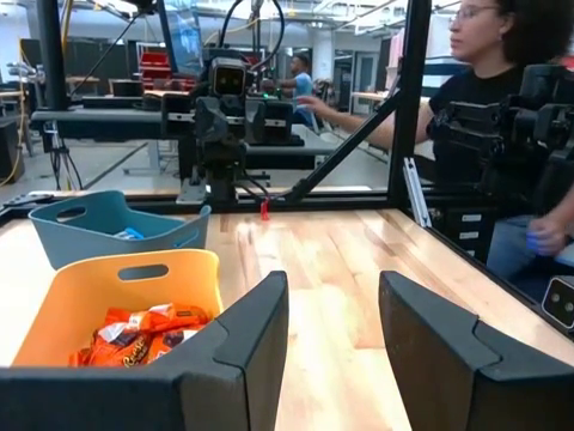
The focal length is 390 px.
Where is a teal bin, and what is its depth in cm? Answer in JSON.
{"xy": [90, 211], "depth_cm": 56.3}
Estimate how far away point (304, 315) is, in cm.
43.0
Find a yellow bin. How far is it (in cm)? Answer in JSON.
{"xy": [90, 287], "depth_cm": 36.3}
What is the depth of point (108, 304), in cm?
37.6
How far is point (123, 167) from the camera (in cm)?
472.1
